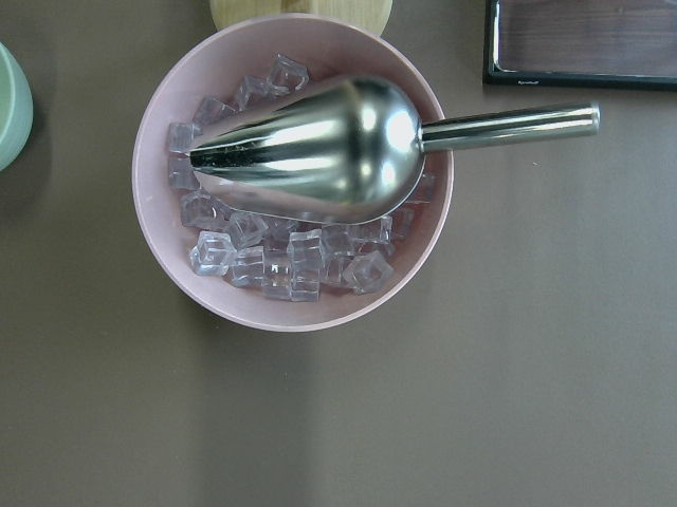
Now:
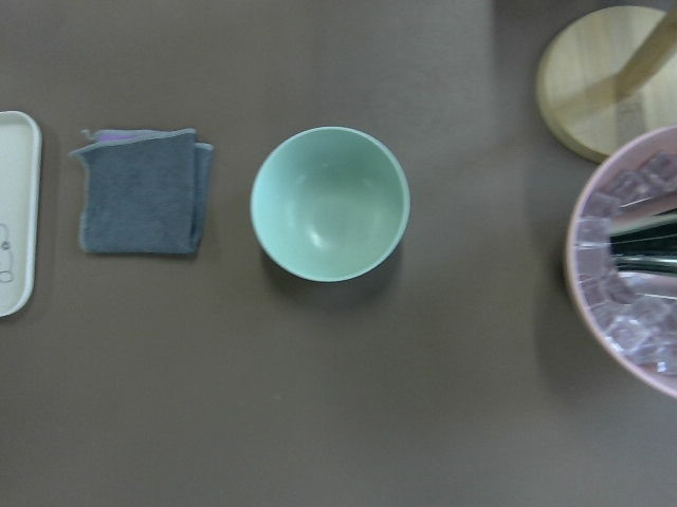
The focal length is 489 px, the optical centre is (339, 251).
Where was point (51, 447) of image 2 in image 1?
out of view
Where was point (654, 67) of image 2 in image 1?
out of view
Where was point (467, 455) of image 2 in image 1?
[105, 382]
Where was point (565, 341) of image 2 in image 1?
hidden
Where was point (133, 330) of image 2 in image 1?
out of view
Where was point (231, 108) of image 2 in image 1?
out of view
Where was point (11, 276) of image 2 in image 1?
out of view
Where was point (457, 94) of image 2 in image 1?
out of view
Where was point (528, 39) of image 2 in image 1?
out of view
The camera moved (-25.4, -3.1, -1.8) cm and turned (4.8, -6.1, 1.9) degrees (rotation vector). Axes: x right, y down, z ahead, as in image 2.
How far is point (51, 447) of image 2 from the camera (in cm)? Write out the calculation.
Same point in image 1: out of view, so can't triangulate
Estimated depth ≈ 48.2 cm
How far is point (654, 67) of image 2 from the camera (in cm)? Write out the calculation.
Same point in image 1: out of view, so can't triangulate
Estimated depth ≈ 38.7 cm
